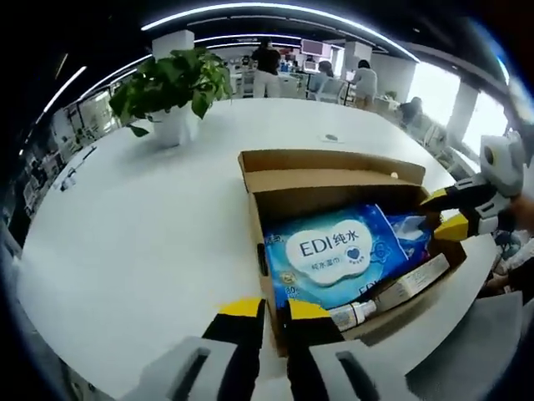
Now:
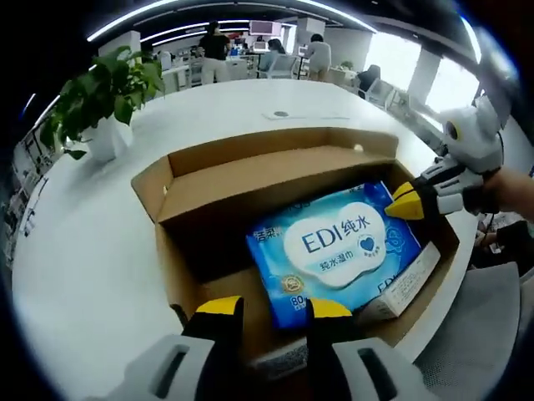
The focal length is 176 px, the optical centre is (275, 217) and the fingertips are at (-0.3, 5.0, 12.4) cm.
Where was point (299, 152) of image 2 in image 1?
[346, 171]
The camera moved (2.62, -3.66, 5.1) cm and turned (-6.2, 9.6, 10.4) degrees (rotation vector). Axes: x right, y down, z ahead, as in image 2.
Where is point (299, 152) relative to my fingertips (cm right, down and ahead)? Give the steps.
Same point in image 1: (346, 171)
Lens distortion: small
With the camera's turn undone = (346, 171) rotated by (6.2, -9.6, -10.4) degrees = (305, 143)
Shift in y = 143 - 152 = -9 px, too small to triangulate
Depth ≈ 26.3 cm
Right of the camera ≈ 3.9 cm
Down from the camera ≈ -10.3 cm
From the fingertips = (right, down, depth) - fingertips = (3.9, -10.3, 26.3) - (-0.3, 5.0, 12.4) = (4.2, -15.3, 13.9) cm
Between the fingers? no
